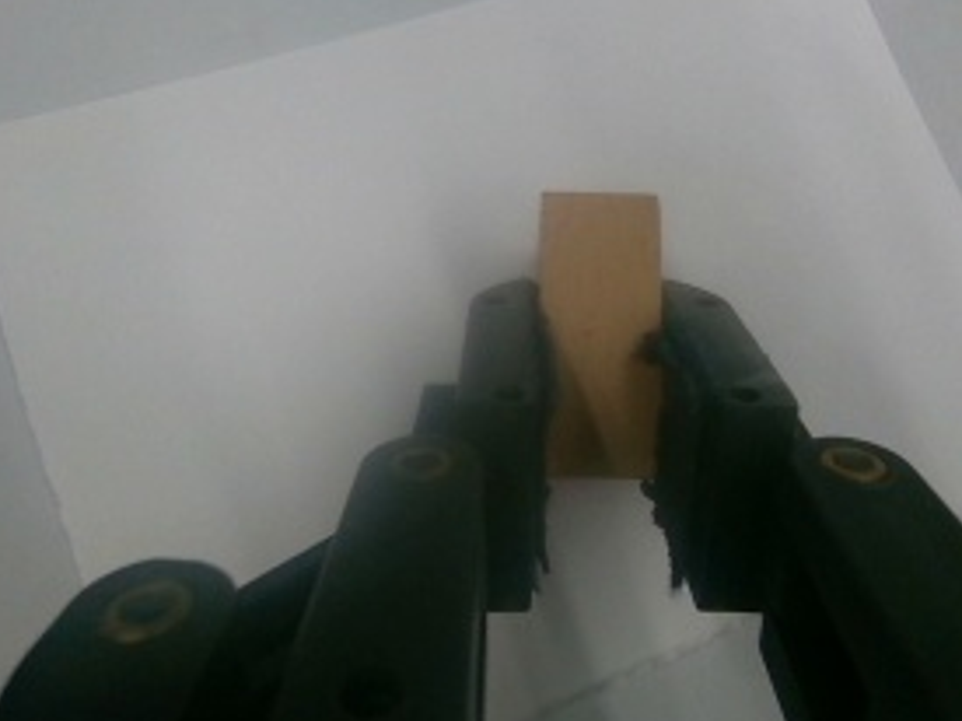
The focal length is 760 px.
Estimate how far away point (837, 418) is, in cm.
11.6
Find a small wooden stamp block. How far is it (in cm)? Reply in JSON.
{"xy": [599, 327], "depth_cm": 9.2}
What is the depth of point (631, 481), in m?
0.094
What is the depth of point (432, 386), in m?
0.089
